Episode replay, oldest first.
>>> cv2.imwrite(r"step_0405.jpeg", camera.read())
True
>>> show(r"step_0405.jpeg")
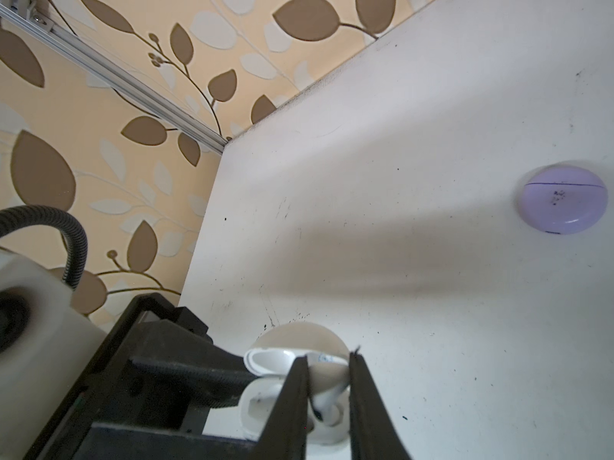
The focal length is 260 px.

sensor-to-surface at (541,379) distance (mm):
166
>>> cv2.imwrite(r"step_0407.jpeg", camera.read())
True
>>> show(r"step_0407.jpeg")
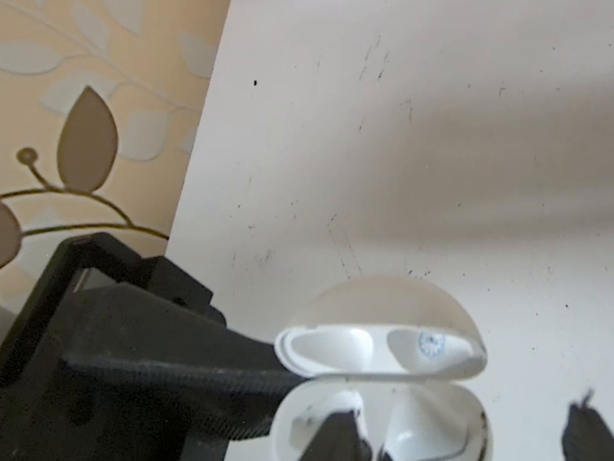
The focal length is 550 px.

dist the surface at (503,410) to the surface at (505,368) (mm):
19
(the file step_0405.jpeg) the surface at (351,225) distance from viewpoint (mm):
327
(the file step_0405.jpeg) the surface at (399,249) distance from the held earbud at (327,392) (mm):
196
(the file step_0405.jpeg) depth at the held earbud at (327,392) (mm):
101
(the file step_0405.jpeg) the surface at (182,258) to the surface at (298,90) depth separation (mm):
109
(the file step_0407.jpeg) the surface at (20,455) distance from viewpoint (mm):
158
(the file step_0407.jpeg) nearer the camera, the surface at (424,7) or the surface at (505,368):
surface at (505,368)
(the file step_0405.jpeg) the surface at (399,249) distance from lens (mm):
270
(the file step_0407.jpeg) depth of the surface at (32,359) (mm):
176
